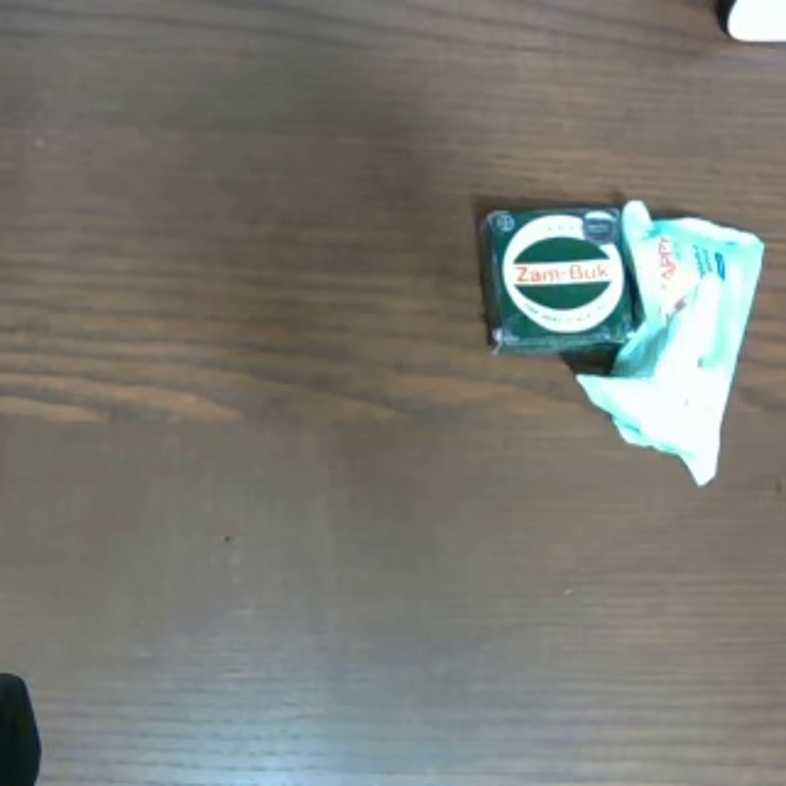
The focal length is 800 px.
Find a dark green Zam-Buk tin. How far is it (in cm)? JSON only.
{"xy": [561, 290], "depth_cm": 36.1}
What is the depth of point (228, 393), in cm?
36.4
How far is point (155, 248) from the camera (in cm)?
37.2
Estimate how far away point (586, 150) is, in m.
0.401
